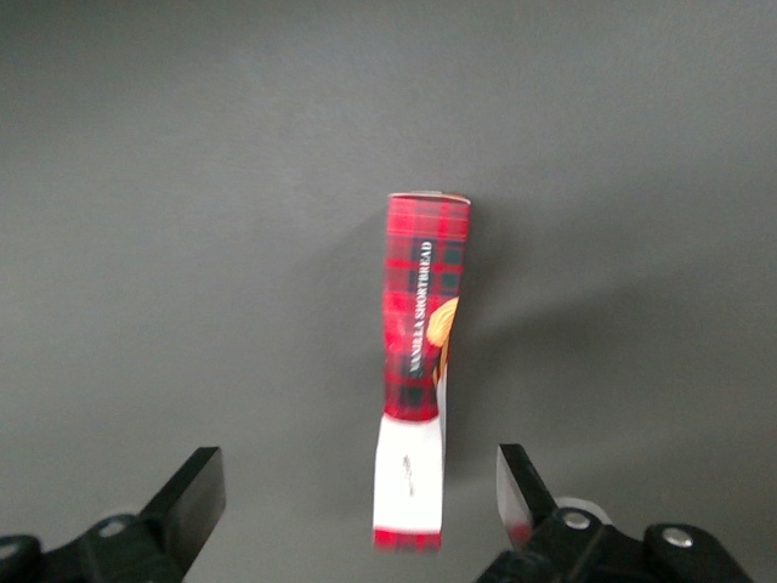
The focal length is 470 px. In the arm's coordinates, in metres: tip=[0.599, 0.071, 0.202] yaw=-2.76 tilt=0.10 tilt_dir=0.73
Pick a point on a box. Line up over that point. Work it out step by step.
Box: at (419, 352)
Going straight down, the gripper lands at: (383, 361)
Offset right in the picture ≈ 0.019 m
Offset up in the picture ≈ 0.007 m
Picture right, in the arm's axes = (cos(yaw), sin(yaw)) = (cos(-2.76), sin(-2.76)) = (-0.928, -0.372)
Picture up, in the arm's axes = (-sin(yaw), cos(yaw)) = (0.372, -0.928)
Move = offset right * picture right + offset up * picture up = 0.019 * (-0.928, -0.372) + 0.007 * (0.372, -0.928) = (-0.015, -0.014) m
Goal = tip + move = (0.599, 0.071) + (-0.015, -0.014) = (0.584, 0.057) m
Length of the move = sqrt((-0.015)^2 + (-0.014)^2) = 0.021 m
Lined up before the move (within 0.02 m)? 0.021 >= 0.02, so no
